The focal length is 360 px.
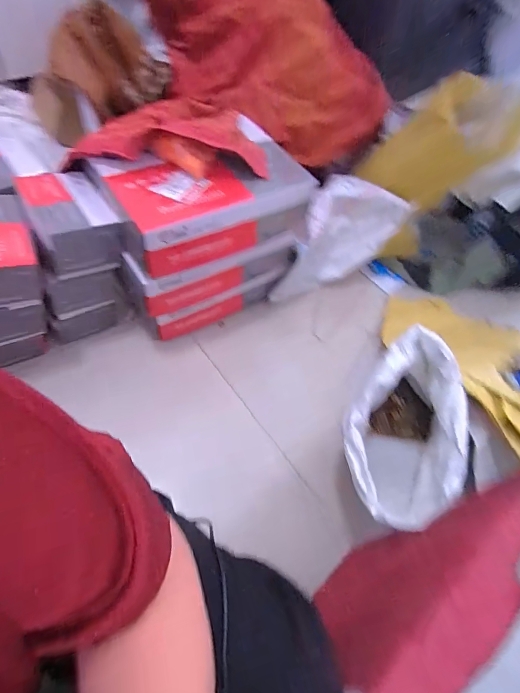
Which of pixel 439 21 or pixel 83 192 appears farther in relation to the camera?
pixel 439 21

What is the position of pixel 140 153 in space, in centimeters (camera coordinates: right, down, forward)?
(-22.4, -36.1, 67.3)

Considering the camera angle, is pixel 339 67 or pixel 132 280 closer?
pixel 132 280

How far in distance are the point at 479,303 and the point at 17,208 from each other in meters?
1.249

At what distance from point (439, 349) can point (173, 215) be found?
1.751 feet

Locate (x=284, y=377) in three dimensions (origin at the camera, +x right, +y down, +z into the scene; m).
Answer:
(0.066, 0.085, 0.989)

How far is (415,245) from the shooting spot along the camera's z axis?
1.156m

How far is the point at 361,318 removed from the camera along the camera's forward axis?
104.6 centimetres

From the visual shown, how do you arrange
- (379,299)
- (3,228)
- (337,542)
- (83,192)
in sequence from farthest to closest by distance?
(379,299)
(337,542)
(83,192)
(3,228)

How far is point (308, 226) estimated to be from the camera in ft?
2.939

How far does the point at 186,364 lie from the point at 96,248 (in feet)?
0.989

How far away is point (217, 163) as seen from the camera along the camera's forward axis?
681 mm

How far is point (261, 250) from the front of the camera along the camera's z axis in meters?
0.816

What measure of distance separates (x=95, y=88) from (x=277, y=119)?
1.380 ft

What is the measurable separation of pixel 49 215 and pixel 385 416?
85.3 centimetres

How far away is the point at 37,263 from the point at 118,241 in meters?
0.145

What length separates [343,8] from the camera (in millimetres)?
1064

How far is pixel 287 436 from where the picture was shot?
0.950 m

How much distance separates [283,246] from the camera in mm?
841

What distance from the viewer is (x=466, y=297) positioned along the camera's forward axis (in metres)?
1.158

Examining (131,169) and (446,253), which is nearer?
(131,169)

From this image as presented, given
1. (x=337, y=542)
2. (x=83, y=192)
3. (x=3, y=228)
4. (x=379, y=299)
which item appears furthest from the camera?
(x=379, y=299)

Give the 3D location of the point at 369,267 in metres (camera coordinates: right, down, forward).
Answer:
(0.335, -0.240, 1.101)
